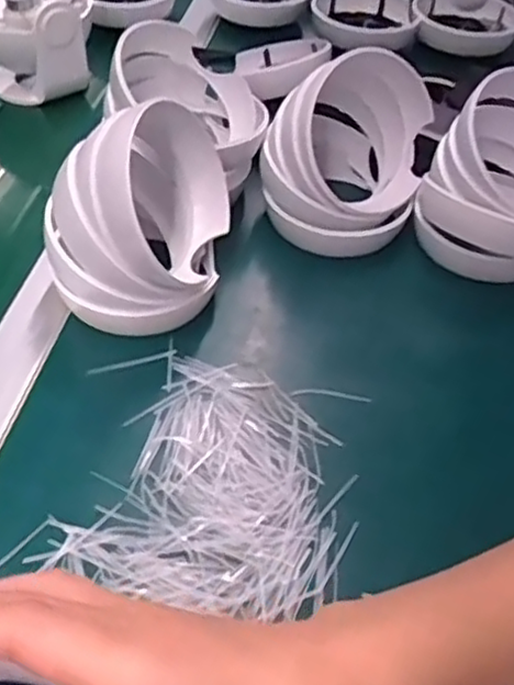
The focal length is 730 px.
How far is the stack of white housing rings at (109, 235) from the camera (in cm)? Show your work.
Edge pixels: (142, 102), (142, 336)
Physical size ≈ 15.2 cm
Size in the image = 336 − 102 = 234 px
Depth = focal length × physical size ÷ size in the image = 730 × 15.2 ÷ 234 = 47.4 cm
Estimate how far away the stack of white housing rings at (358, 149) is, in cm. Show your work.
Edge pixels: (354, 49), (353, 257)
Physical size ≈ 15.6 cm
Size in the image = √((354 − 353)² + (257 − 49)²) = 208 px
Depth = focal length × physical size ÷ size in the image = 730 × 15.6 ÷ 208 = 54.8 cm
